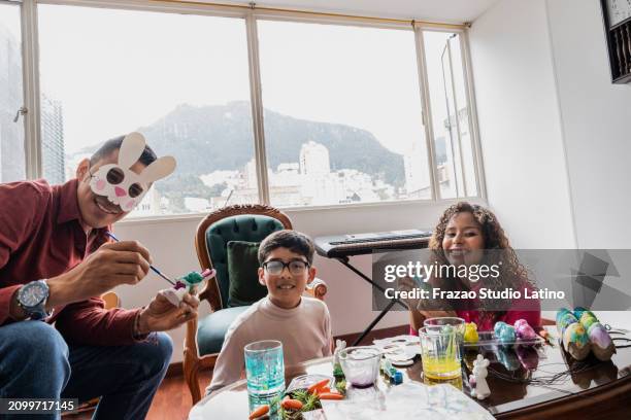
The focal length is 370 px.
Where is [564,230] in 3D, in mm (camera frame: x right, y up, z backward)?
(1740, -141, -2594)

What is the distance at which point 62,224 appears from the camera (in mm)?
1156

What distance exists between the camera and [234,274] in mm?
1895

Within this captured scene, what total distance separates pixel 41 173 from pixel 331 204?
1887mm

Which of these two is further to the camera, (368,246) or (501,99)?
(501,99)

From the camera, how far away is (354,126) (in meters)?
2.98

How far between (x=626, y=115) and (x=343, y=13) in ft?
6.60

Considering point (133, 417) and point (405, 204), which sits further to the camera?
point (405, 204)

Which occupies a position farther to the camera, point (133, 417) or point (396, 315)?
point (396, 315)

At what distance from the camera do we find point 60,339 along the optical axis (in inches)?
37.7

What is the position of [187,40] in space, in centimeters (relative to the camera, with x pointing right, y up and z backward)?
(-92, 122, -266)

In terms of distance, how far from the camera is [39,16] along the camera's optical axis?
7.79 ft

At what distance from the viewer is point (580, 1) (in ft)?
7.40

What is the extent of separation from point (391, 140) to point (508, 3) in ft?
4.43

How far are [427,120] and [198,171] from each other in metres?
1.90

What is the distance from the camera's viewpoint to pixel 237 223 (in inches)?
82.4

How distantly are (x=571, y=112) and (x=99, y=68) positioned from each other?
3.12 metres

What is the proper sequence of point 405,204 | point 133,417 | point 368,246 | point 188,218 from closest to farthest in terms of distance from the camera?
point 133,417, point 368,246, point 188,218, point 405,204

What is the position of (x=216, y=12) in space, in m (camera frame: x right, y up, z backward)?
(-0.72, 1.42, -2.67)

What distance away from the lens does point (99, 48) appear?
8.21ft

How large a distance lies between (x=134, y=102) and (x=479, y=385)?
261 cm

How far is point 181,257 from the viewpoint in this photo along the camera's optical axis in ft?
7.91

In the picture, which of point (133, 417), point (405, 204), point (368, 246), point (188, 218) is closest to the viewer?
point (133, 417)
